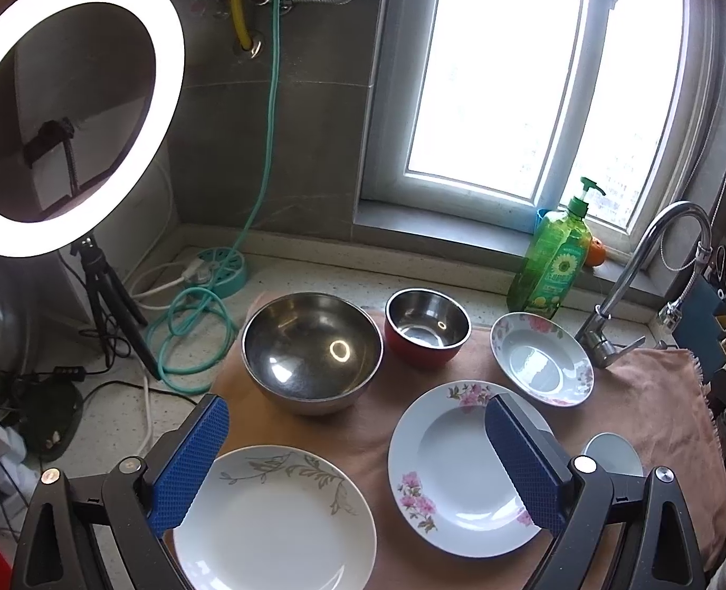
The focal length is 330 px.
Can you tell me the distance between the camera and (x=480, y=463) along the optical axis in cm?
29.3

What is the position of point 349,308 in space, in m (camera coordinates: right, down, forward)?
(-0.015, 0.015, 0.356)

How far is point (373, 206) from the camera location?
60.1 centimetres

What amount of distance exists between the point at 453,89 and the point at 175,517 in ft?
2.109

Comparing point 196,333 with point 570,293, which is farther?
point 570,293

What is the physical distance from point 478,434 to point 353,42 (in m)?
0.515

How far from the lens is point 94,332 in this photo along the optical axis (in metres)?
0.351

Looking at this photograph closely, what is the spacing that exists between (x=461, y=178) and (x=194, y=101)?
0.516 m

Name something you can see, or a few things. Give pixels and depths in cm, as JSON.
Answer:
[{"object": "large steel bowl", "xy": [312, 352], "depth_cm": 34.7}, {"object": "white leaf-pattern plate", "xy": [273, 539], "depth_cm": 22.3}]

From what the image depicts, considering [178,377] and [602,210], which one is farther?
[602,210]

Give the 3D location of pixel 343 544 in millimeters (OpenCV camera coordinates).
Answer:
(-16, 219, 222)

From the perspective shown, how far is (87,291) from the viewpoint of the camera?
0.929 feet

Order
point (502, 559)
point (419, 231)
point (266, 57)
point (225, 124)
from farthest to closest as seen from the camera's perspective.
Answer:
1. point (419, 231)
2. point (225, 124)
3. point (266, 57)
4. point (502, 559)

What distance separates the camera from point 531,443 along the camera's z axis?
0.243 feet

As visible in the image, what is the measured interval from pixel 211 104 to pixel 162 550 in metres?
0.553

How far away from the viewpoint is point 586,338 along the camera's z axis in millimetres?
438

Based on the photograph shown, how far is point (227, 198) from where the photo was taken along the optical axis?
52.8 cm

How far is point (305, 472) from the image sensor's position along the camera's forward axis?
0.268 metres
